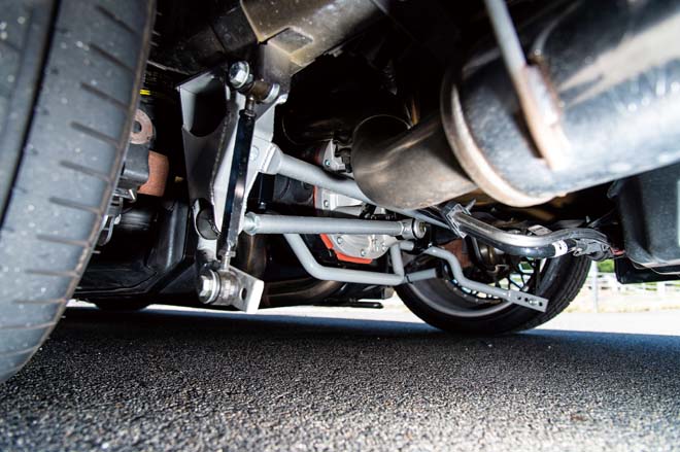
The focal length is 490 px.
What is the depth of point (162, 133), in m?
1.119
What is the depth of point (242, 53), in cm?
89.7
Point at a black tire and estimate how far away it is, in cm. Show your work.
Location: (508, 317)
Opposite edges: (415, 313), (580, 288)
Apparent size = √((580 − 415)² + (313 − 288)²) = 167 px
True size ≈ 56.0 cm
Depth = focal length × true size / apparent size = 490 × 56.0 / 167 = 164.3 cm
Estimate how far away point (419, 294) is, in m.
1.819
